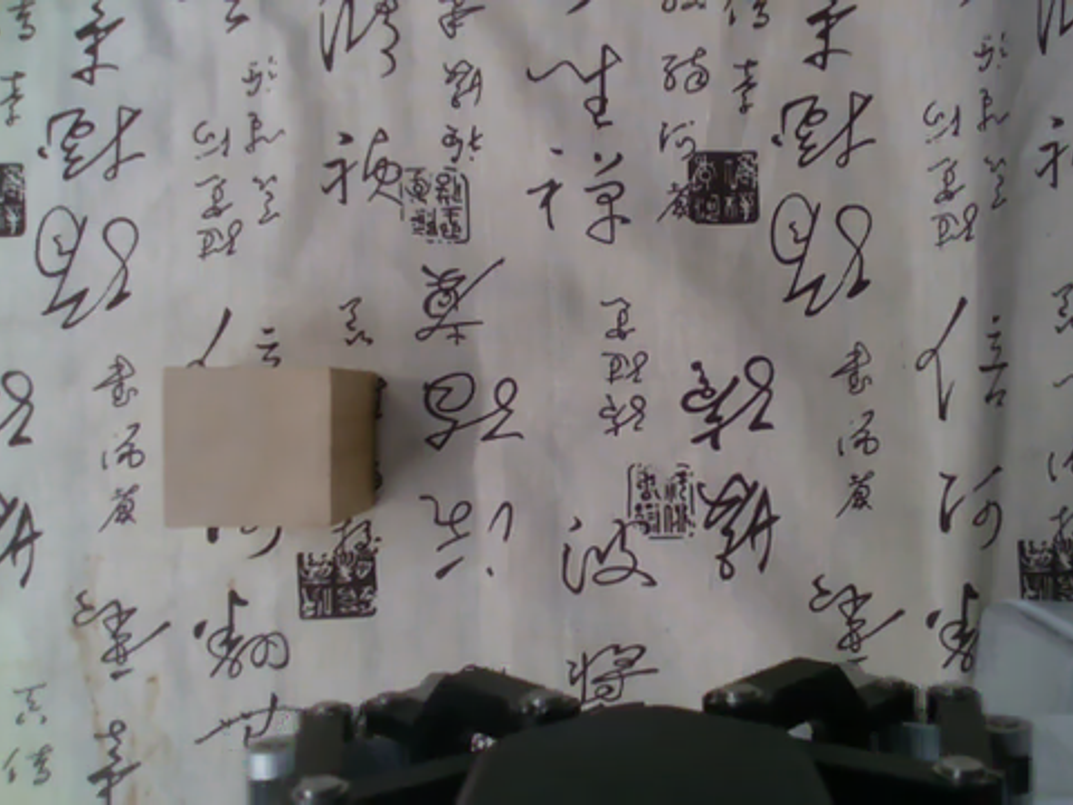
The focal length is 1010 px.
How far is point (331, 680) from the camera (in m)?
0.42
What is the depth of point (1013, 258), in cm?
42.2
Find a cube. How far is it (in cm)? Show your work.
Location: (267, 425)
Opposite edges: (164, 447), (374, 447)
Apparent size = 374 - 164 = 210 px
Physical size ≈ 7.5 cm
Distance = focal length * physical size / apparent size = 1010 * 7.5 / 210 = 36.1 cm
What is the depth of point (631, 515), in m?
0.42
